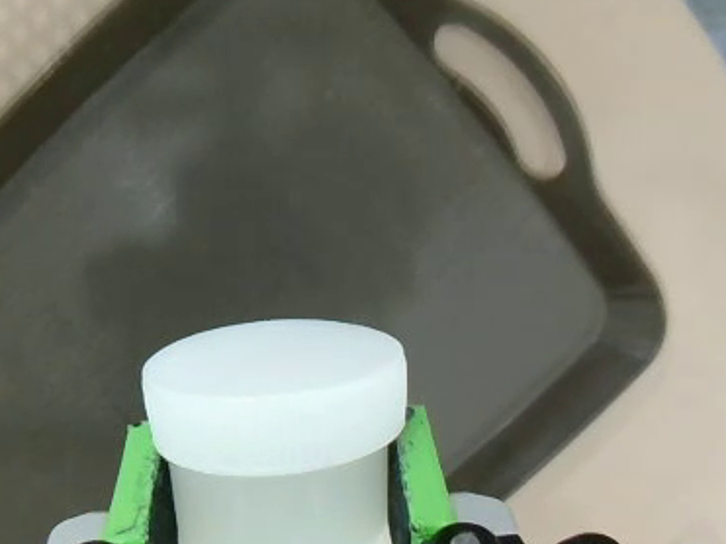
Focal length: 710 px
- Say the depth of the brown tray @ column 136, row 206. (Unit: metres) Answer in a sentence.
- The brown tray @ column 136, row 206 sits 0.306 meters from the camera.
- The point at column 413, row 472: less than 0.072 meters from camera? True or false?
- false
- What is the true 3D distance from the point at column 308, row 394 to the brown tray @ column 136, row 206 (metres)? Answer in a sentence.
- The distance of the point at column 308, row 394 from the brown tray @ column 136, row 206 is about 0.221 meters.
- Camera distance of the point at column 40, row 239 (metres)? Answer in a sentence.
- The z-distance from the camera to the point at column 40, row 239 is 0.300 meters.
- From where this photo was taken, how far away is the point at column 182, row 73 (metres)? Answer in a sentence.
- The distance from the camera to the point at column 182, row 73 comes out to 0.302 meters.
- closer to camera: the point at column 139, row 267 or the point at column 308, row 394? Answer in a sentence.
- Out of the point at column 139, row 267 and the point at column 308, row 394, closest to the camera is the point at column 308, row 394.
